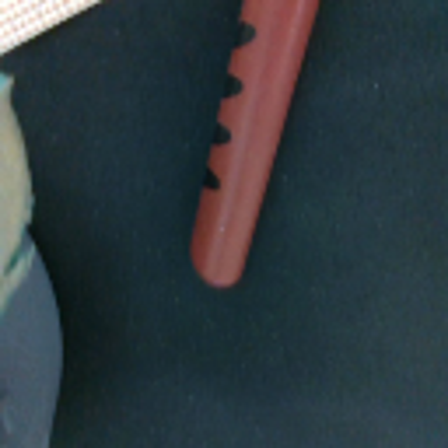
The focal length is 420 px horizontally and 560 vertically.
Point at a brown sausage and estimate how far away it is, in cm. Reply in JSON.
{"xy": [267, 61], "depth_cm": 12.5}
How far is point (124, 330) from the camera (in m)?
0.182
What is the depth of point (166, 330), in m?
0.181
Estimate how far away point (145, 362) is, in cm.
18.7
